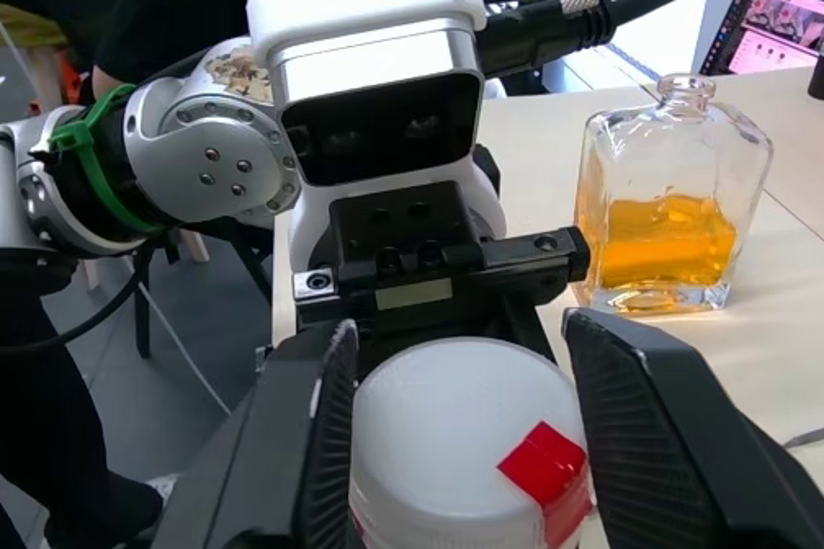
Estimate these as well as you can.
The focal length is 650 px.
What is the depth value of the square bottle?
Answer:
36.2cm
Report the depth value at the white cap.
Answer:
9.7cm
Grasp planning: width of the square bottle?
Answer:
9.9cm
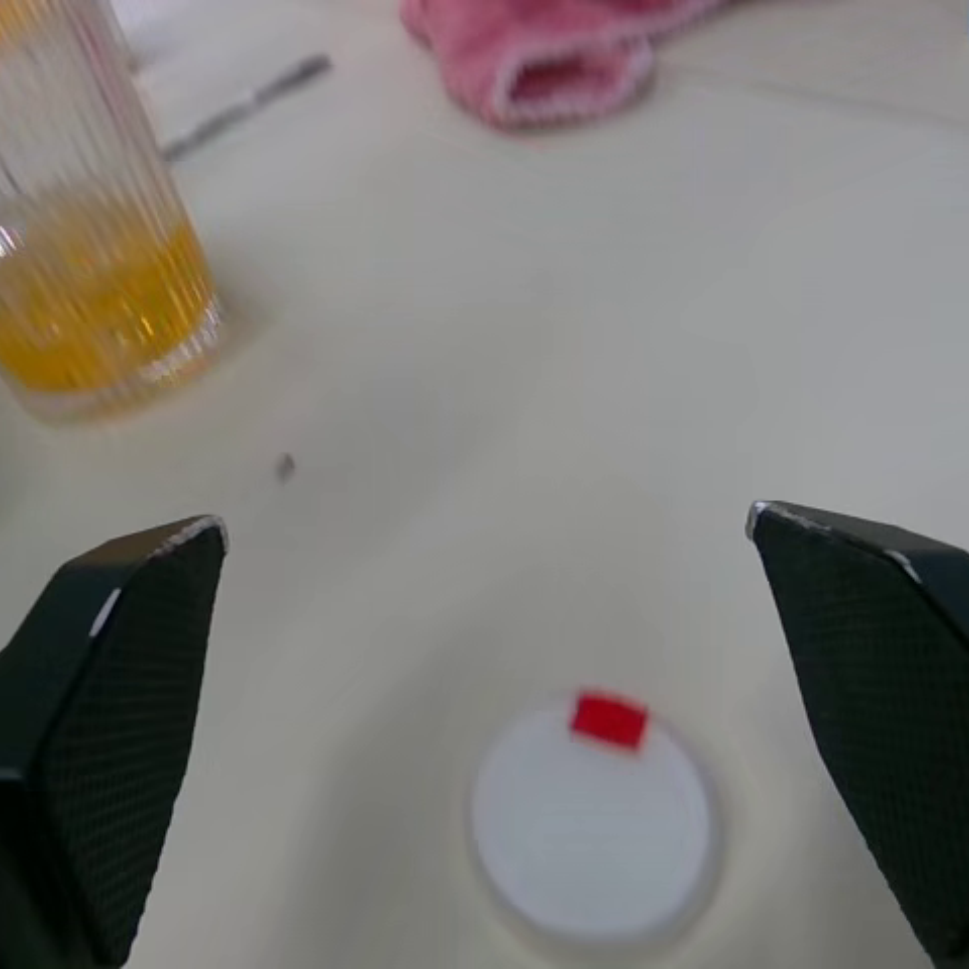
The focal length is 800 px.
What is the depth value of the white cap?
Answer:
11.7cm
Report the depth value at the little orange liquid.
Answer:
20.0cm
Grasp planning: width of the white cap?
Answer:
3.5cm
